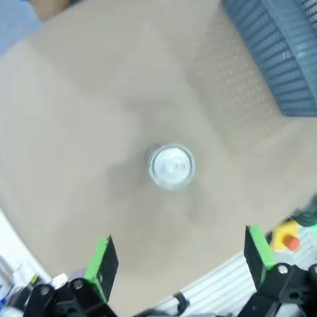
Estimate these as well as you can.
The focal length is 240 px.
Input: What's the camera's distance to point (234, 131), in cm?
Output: 42.8 centimeters
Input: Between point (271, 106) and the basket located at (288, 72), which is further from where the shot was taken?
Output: point (271, 106)
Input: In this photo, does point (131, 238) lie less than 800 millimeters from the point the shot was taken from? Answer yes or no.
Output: yes
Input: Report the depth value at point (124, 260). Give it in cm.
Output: 42.7 centimeters
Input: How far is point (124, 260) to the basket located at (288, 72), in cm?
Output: 44.8 centimeters
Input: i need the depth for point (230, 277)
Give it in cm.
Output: 60.1 centimeters
